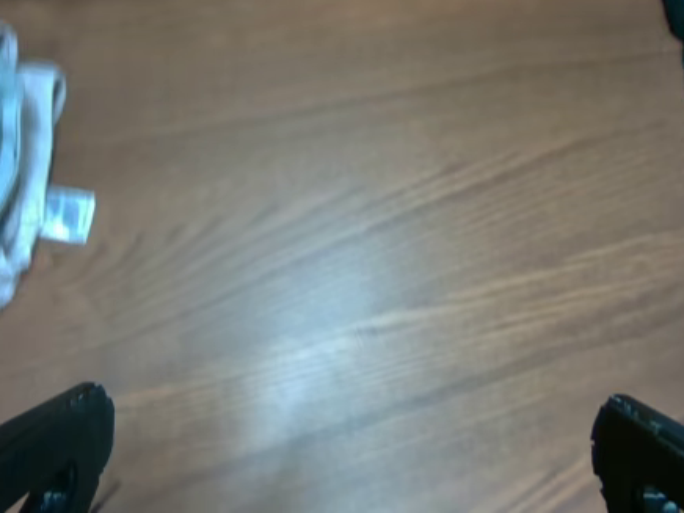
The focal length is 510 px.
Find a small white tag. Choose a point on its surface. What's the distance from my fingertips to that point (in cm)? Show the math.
Where the fingertips would meet: at (351, 412), depth ≈ 9.5 cm
Small white tag: at (69, 204), depth ≈ 41.4 cm
Ahead = object depth - fingertip depth = 41.4 - 9.5 = 31.9 cm
Right of the fingertips ≈ -23.3 cm
Down from the fingertips ≈ -5.6 cm
Total distance = √(ahead² + right² + down²) = √(31.9² + (-23.3)² + (-5.6)²) = 39.9 cm
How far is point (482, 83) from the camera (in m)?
0.544
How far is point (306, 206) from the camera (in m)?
0.459
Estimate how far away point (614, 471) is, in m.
0.089
